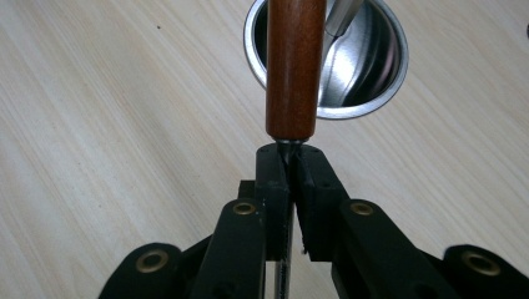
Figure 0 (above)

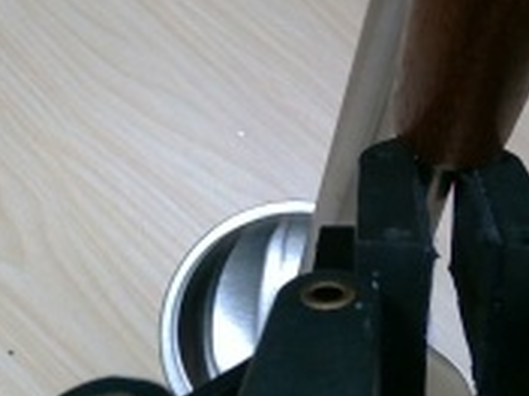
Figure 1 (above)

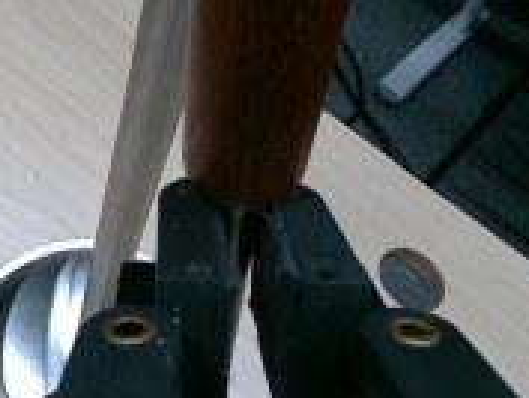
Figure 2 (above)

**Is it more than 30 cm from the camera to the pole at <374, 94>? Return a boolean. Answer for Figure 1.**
False

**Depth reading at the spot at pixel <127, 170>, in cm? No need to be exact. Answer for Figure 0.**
20 cm

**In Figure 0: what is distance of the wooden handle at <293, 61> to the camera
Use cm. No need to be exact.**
8 cm

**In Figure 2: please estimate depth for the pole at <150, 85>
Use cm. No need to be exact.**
18 cm

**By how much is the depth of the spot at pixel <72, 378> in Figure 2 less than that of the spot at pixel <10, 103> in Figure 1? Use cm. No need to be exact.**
37 cm

